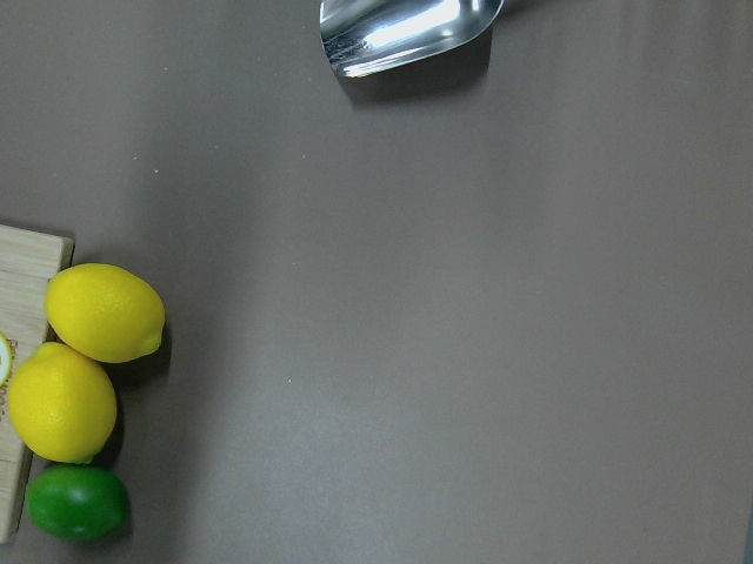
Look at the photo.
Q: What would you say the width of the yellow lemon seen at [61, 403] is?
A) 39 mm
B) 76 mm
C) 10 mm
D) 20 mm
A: B) 76 mm
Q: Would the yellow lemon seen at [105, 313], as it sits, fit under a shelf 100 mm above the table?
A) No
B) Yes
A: B) Yes
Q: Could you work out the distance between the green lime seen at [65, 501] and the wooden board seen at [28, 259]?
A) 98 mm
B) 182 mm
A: B) 182 mm
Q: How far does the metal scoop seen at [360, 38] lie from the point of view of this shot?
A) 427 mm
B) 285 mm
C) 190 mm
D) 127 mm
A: A) 427 mm
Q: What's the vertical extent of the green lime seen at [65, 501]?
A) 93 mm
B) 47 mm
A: B) 47 mm
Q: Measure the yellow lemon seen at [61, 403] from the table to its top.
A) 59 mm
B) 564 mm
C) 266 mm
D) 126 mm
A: A) 59 mm
